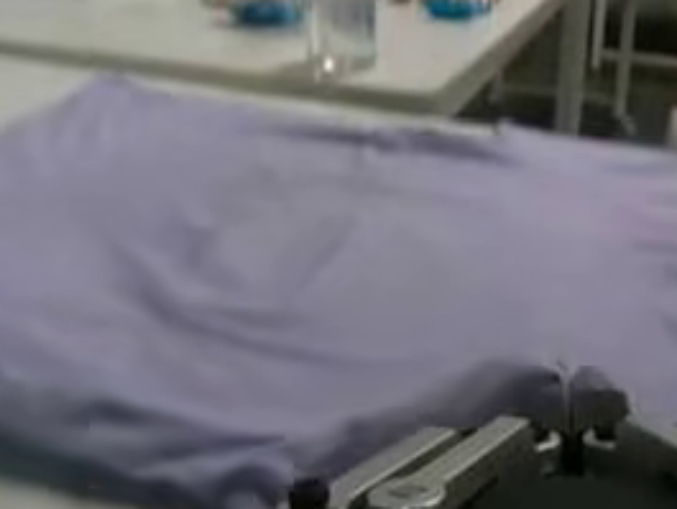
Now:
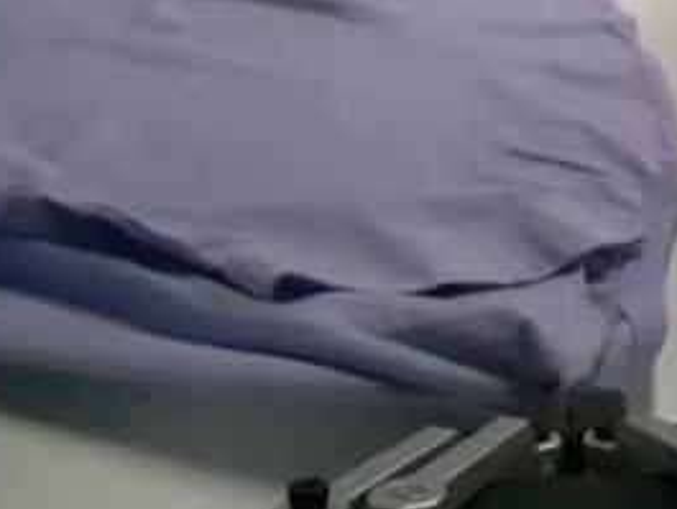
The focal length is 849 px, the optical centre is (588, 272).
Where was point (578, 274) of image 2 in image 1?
out of view
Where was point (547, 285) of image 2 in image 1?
out of view
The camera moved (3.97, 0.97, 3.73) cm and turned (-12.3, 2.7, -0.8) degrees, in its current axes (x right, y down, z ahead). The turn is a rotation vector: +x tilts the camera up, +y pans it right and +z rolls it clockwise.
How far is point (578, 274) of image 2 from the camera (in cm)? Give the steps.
Match in image 1: out of view, so can't triangulate
Depth ≈ 31.9 cm
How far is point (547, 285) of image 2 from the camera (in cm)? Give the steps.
Match in image 1: out of view, so can't triangulate
Depth ≈ 30.8 cm
